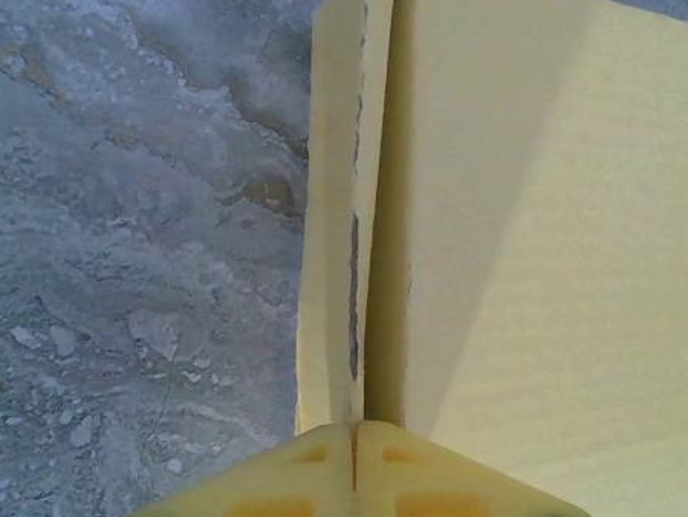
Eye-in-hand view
the surface at column 471, row 211 depth from viewpoint ... 10 cm
the surface at column 418, row 427 depth from viewpoint ... 10 cm
the surface at column 297, row 113 depth from viewpoint ... 12 cm
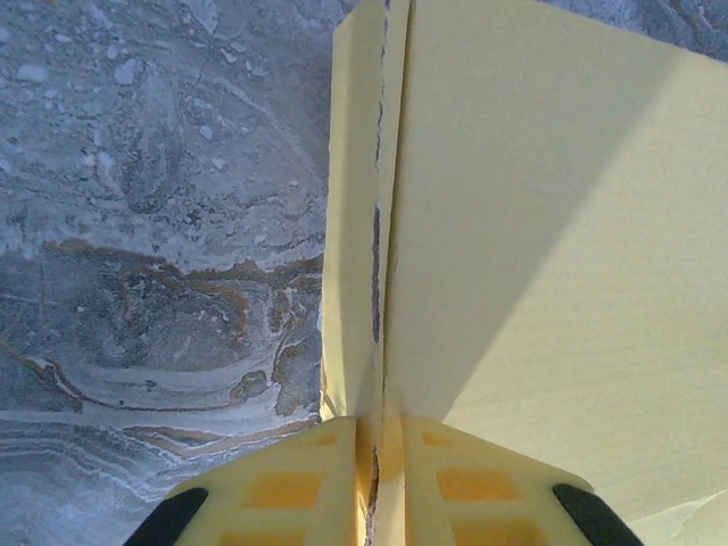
the surface at column 575, row 404 depth from viewpoint ... 13 cm
the surface at column 457, row 172 depth from viewpoint ... 11 cm
the surface at column 60, row 44 depth from viewpoint ... 8 cm
